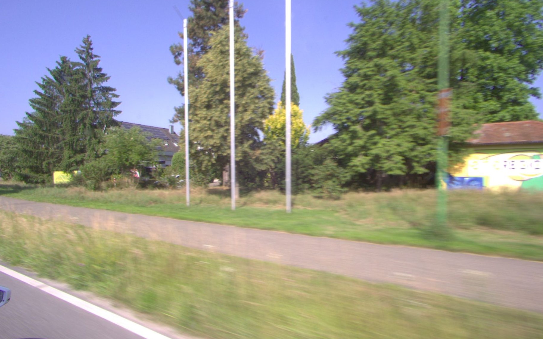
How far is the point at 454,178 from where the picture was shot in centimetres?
1574

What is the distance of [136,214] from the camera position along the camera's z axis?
427 inches

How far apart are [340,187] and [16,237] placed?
1166 centimetres

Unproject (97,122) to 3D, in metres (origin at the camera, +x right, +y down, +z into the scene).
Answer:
(-20.91, -5.41, 35.19)

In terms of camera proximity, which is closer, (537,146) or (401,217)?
(401,217)

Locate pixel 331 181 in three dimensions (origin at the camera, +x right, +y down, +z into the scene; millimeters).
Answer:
(2909, 538, 14186)

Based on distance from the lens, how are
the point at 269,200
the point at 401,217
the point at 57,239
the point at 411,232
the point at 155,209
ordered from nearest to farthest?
the point at 57,239 → the point at 411,232 → the point at 401,217 → the point at 155,209 → the point at 269,200

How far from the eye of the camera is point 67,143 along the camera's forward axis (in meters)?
32.8

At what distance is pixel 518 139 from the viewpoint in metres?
14.2

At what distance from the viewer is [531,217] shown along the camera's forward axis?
6395mm

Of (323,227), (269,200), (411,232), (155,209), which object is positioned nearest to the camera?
(411,232)

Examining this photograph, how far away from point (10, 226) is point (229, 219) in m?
5.16

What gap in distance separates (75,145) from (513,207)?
132 feet

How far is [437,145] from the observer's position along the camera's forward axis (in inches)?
551

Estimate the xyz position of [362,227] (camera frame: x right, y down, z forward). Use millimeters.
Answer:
(2352, 1440, 7514)

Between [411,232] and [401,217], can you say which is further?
[401,217]

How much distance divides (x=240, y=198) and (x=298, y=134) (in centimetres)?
767

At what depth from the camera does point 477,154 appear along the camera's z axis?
50.0ft

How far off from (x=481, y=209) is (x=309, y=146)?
1269cm

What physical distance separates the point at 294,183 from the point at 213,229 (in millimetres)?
9857

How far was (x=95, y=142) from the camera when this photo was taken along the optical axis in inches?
1308

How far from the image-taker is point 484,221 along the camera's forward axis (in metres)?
6.91

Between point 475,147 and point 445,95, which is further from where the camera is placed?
point 475,147
